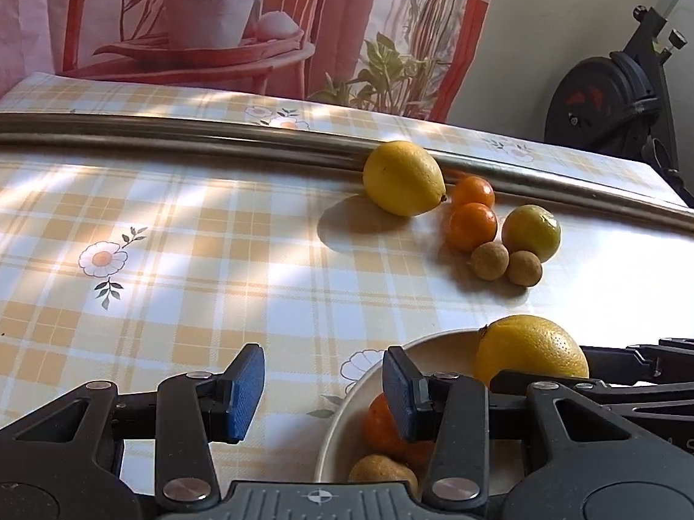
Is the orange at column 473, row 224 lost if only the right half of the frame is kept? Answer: no
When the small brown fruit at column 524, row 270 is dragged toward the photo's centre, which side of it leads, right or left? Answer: left
